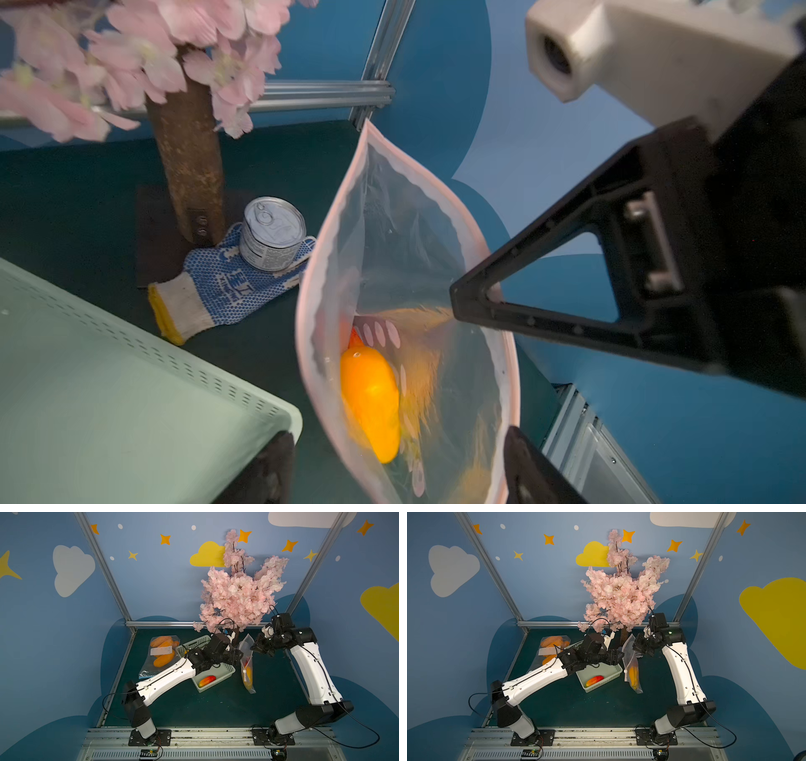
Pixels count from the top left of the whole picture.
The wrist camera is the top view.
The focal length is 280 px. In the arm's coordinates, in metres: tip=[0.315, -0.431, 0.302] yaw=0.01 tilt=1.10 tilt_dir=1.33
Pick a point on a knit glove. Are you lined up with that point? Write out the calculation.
Knit glove: at (217, 291)
Where the gripper would land if it went straight down: (283, 457)
Gap right in the picture ~ -0.111 m
Gap up in the picture ~ 0.159 m
Picture right, in the arm's axes = (cos(yaw), sin(yaw)) = (cos(0.01), sin(0.01)) = (1.000, 0.010)
Picture up, in the arm's axes = (-sin(yaw), cos(yaw)) = (-0.010, 1.000)
Move = gap right * picture right + gap up * picture up = -0.111 * (1.000, 0.010) + 0.159 * (-0.010, 1.000) = (-0.113, 0.158) m
Target = tip + move = (0.315, -0.431) + (-0.113, 0.158) = (0.202, -0.273) m
Distance to move = sqrt((-0.113)**2 + 0.158**2) = 0.194 m
Lined up (within 0.02 m)? 0.194 >= 0.02, so no
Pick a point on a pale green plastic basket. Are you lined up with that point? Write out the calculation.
Pale green plastic basket: at (130, 392)
Where the gripper would land if it went straight down: (283, 457)
Gap right in the picture ~ -0.156 m
Gap up in the picture ~ 0.050 m
Picture right, in the arm's axes = (cos(yaw), sin(yaw)) = (cos(0.01), sin(0.01)) = (1.000, 0.010)
Picture up, in the arm's axes = (-sin(yaw), cos(yaw)) = (-0.010, 1.000)
Move = gap right * picture right + gap up * picture up = -0.156 * (1.000, 0.010) + 0.050 * (-0.010, 1.000) = (-0.157, 0.048) m
Target = tip + move = (0.315, -0.431) + (-0.157, 0.048) = (0.158, -0.383) m
Distance to move = sqrt((-0.157)**2 + 0.048**2) = 0.164 m
Lined up (within 0.02 m)? 0.164 >= 0.02, so no
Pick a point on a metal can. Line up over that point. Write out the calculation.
Metal can: at (272, 235)
Where the gripper would land if it went straight down: (283, 457)
Gap right in the picture ~ -0.068 m
Gap up in the picture ~ 0.213 m
Picture right, in the arm's axes = (cos(yaw), sin(yaw)) = (cos(0.01), sin(0.01)) = (1.000, 0.010)
Picture up, in the arm's axes = (-sin(yaw), cos(yaw)) = (-0.010, 1.000)
Move = gap right * picture right + gap up * picture up = -0.068 * (1.000, 0.010) + 0.213 * (-0.010, 1.000) = (-0.070, 0.212) m
Target = tip + move = (0.315, -0.431) + (-0.070, 0.212) = (0.245, -0.219) m
Distance to move = sqrt((-0.070)**2 + 0.212**2) = 0.223 m
Lined up before the move (within 0.02 m)? 0.223 >= 0.02, so no
